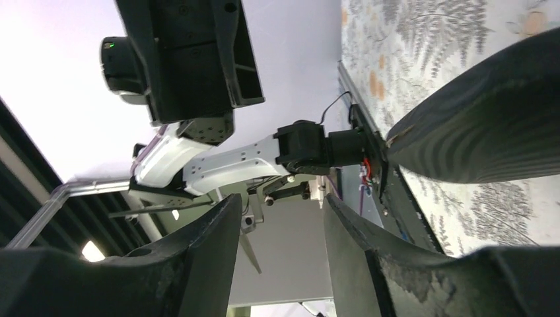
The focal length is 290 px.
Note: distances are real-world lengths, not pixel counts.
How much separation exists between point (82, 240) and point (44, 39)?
3.039 m

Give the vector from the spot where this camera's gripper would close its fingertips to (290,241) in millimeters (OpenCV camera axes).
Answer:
(28, 244, 794)

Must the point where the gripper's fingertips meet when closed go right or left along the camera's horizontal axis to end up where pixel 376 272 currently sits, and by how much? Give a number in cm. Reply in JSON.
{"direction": "right", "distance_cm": 2.1}

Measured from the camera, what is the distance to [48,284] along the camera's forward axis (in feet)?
0.107

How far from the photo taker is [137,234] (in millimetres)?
4060

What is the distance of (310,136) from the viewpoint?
1.537 feet

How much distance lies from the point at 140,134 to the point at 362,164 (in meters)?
0.679

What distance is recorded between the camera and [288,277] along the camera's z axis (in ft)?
2.937

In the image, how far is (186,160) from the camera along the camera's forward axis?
43.3 cm

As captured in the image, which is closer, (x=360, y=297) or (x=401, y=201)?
(x=360, y=297)

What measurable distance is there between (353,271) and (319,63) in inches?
26.97

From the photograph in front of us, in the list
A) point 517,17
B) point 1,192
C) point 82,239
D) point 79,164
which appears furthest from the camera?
point 82,239

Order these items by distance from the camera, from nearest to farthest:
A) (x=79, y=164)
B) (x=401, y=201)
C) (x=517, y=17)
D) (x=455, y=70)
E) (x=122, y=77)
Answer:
(x=517, y=17) → (x=455, y=70) → (x=122, y=77) → (x=401, y=201) → (x=79, y=164)

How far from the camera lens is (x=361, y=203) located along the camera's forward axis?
0.590 metres

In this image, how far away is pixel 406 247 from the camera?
7.5 centimetres

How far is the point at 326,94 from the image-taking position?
0.761 meters

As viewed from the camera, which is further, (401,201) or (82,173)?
(82,173)

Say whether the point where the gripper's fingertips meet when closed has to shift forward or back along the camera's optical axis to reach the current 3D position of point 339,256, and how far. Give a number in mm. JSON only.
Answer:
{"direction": "back", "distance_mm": 48}

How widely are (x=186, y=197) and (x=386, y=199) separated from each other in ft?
1.132

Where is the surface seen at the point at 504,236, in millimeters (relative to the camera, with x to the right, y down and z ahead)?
(141, 47, 179)

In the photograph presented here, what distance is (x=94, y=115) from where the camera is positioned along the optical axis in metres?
0.813

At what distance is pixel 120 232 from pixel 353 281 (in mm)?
4127

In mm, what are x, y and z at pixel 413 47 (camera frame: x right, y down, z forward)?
(129, -113, 281)

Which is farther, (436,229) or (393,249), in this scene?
(436,229)

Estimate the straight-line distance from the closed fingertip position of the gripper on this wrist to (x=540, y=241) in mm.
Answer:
142

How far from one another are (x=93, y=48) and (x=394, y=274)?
2.808 feet

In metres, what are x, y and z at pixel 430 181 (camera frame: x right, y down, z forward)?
(0.143, 0.020, 0.276)
